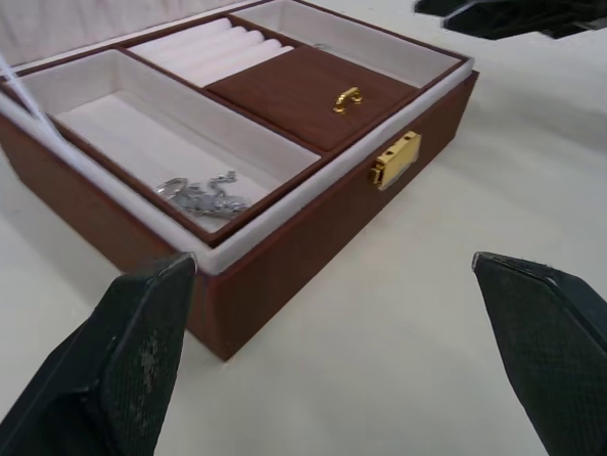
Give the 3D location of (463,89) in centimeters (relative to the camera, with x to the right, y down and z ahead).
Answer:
(9.6, -8.3, 24.0)

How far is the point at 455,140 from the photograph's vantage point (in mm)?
284

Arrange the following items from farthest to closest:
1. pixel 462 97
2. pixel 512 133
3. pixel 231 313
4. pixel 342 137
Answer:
pixel 512 133, pixel 462 97, pixel 342 137, pixel 231 313

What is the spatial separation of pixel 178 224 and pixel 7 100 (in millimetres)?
116

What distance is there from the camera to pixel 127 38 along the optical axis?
0.799ft

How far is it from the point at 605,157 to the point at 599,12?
0.108 metres

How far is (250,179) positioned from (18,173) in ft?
0.452

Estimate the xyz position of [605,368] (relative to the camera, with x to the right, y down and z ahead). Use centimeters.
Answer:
(4.5, 2.1, 5.9)

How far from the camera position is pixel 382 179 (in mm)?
182

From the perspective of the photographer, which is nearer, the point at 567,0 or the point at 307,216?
the point at 307,216

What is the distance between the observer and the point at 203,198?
15.9 centimetres

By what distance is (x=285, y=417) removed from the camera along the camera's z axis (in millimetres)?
144

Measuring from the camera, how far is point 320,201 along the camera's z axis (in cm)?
15.3

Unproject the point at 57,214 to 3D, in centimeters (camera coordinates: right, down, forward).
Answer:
(-12.6, -0.7, 20.4)

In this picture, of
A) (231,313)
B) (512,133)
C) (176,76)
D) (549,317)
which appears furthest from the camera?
(512,133)

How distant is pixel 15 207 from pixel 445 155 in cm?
25.7

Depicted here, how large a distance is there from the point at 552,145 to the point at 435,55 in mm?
113

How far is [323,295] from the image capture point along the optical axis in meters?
0.183

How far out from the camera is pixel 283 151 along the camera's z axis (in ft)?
0.553

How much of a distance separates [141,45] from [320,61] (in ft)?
0.332

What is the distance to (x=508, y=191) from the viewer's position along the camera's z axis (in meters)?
0.247

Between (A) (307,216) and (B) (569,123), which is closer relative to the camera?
(A) (307,216)

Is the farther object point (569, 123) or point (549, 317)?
point (569, 123)
